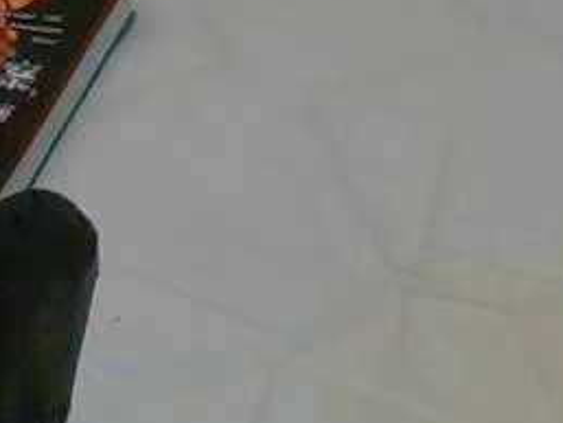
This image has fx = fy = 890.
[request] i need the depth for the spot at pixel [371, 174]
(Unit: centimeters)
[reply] approx. 29.4 cm
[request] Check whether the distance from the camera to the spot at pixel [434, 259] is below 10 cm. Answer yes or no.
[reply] no
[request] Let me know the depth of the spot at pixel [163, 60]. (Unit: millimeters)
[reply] approx. 333 mm
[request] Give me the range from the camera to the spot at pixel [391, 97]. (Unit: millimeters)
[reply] approx. 316 mm
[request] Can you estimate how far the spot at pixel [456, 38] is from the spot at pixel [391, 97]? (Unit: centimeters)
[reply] approx. 4.3 cm
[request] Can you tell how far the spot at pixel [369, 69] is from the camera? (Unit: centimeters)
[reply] approx. 32.7 cm
